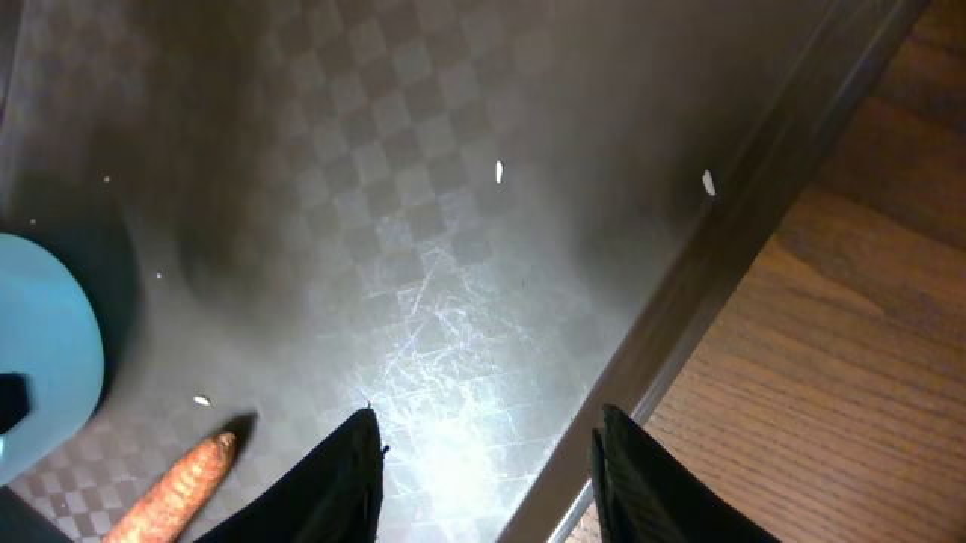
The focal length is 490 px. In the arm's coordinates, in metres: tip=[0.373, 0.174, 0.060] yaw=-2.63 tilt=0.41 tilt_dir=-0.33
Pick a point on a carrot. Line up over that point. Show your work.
Carrot: at (159, 515)
Spot straight below the gripper: (537, 350)
Gap right in the image ≈ -0.152 m
Gap up in the image ≈ -0.080 m
Image right, in the arm's axes = (cos(yaw), sin(yaw)) = (cos(-2.63), sin(-2.63)) = (-0.872, -0.490)
Image up, in the arm's axes = (-sin(yaw), cos(yaw)) = (0.490, -0.872)
Move = gap right * image right + gap up * image up = -0.152 * (-0.872, -0.490) + (-0.080) * (0.490, -0.872) = (0.093, 0.144) m
New position = tip + move = (0.373, 0.174) + (0.093, 0.144) = (0.466, 0.318) m
Distance to move = sqrt(0.093^2 + 0.144^2) = 0.171 m
Lined up to begin with (within 0.02 m)? 0.171 >= 0.02, so no
